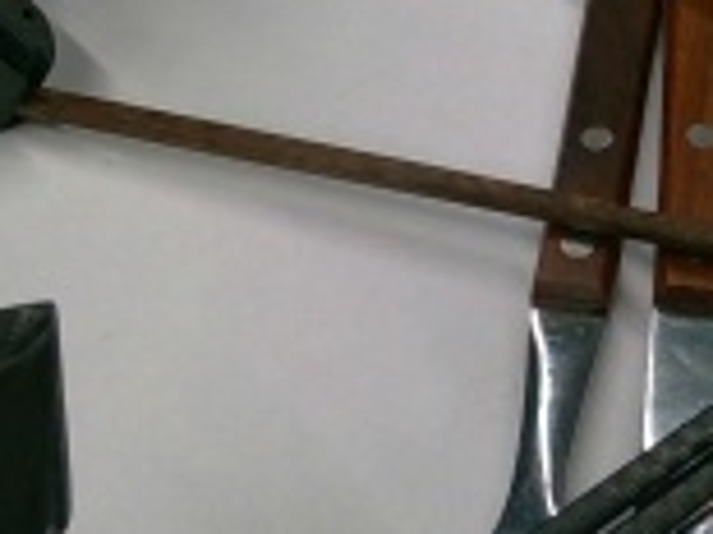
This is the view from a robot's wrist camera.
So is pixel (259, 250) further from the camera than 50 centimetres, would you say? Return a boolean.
False
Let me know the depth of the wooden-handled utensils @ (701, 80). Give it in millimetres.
188 millimetres
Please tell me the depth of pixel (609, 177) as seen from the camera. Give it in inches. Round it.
7 inches
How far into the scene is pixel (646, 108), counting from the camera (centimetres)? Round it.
20 centimetres
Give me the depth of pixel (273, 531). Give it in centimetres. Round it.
15 centimetres
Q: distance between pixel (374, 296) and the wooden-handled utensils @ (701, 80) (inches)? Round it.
3 inches
